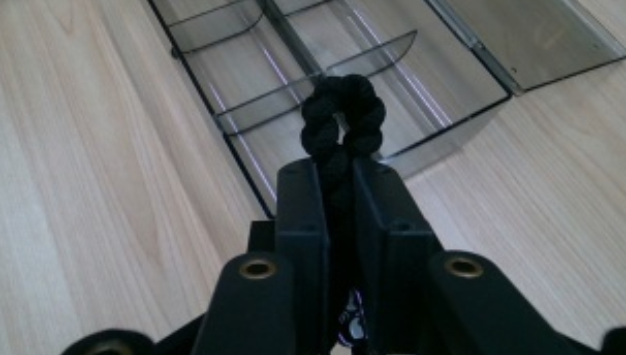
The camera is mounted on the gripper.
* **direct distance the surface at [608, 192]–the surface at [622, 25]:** 130 mm
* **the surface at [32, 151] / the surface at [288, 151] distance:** 128 mm
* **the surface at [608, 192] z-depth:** 243 mm
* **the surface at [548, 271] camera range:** 222 mm
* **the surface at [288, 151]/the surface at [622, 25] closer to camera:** The surface at [288, 151]
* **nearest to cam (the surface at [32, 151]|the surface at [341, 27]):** The surface at [32, 151]
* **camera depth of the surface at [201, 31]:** 248 mm
